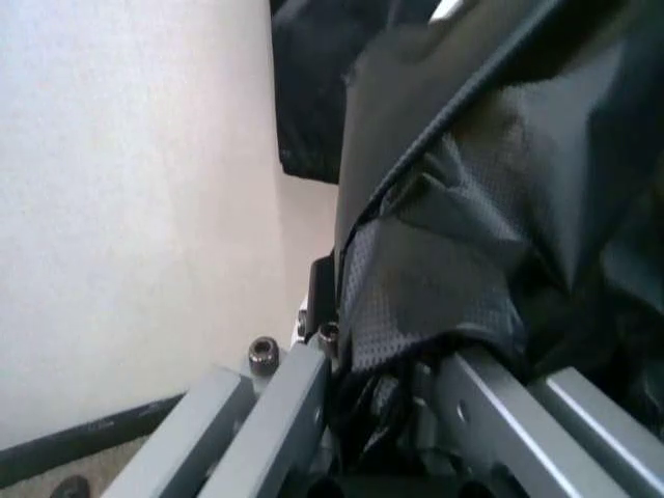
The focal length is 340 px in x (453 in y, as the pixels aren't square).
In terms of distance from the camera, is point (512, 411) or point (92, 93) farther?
point (92, 93)

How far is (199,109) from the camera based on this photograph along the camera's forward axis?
0.972ft

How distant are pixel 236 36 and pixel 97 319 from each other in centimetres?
28.2

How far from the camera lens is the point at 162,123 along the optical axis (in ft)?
0.960

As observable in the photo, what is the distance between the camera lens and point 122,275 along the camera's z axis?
0.357 m

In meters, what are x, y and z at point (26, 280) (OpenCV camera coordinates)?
(-0.296, 0.023, 0.325)

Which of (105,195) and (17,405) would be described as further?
(17,405)

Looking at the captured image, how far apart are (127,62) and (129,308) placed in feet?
0.695

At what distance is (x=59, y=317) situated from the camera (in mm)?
358

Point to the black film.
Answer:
(467, 238)

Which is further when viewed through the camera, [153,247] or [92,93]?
[153,247]

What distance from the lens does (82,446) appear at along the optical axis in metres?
0.469

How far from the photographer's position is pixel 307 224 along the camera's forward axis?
40.5 cm

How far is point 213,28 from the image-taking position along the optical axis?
0.268 m

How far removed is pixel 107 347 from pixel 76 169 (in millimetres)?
185

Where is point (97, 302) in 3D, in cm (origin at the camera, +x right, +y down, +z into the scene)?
(-25.4, 4.3, 36.4)

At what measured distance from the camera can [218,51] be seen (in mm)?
277

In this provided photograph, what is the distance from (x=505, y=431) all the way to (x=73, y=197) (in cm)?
36.0
